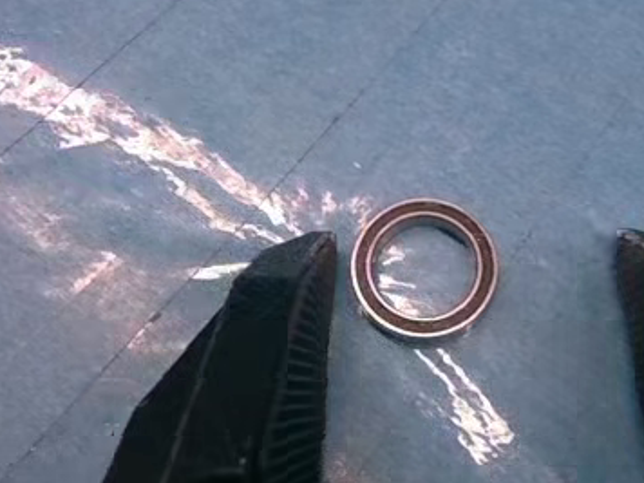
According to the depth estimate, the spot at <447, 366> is 10.1 centimeters from the camera.
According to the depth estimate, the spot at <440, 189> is 11.1 centimeters from the camera.
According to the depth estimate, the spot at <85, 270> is 10.8 centimeters from the camera.
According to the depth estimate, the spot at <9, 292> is 10.5 centimeters from the camera.
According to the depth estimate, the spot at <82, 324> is 10.5 centimeters from the camera.
